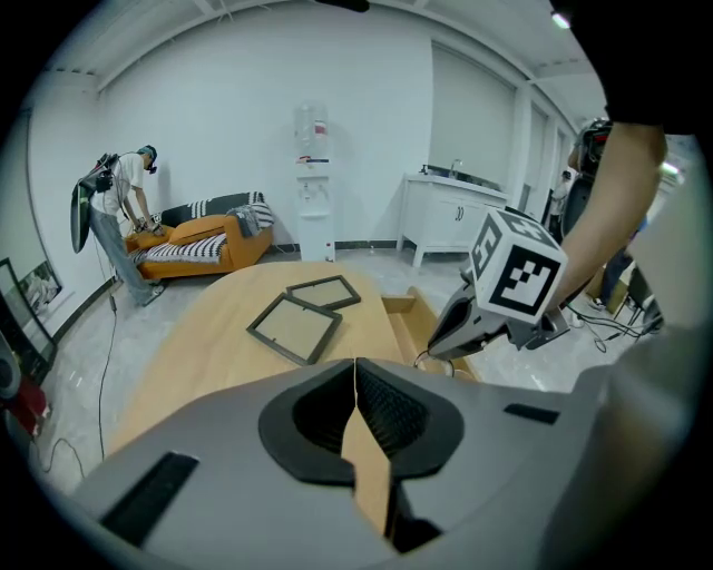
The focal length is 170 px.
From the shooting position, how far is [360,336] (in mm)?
302

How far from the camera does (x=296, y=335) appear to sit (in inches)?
11.15

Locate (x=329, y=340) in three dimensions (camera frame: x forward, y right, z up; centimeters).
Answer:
(28.2, -4.5, -10.5)

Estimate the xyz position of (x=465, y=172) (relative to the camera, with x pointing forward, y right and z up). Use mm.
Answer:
(1696, 1404, 1382)

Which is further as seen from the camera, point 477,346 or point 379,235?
point 379,235

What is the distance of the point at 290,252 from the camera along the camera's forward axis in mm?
1717

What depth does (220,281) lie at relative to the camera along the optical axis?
16.89 inches

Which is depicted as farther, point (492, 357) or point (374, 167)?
point (374, 167)

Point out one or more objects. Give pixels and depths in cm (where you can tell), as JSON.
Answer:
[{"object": "person", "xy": [128, 212]}, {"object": "white cabinet", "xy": [457, 212], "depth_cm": 126.5}, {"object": "white water dispenser", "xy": [313, 185]}, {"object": "orange sofa", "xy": [245, 252], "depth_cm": 104.3}]

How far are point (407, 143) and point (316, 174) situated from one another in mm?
987

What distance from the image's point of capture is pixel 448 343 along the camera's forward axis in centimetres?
18.3

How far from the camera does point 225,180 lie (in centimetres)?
121.7

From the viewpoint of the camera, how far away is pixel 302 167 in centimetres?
106.0

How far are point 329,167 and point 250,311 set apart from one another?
1.177m

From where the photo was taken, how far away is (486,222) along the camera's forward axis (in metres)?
0.133

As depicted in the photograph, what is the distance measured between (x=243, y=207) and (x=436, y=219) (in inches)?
58.54

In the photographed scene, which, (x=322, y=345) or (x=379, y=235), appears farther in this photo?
(x=379, y=235)

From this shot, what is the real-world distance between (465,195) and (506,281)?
1.536 metres
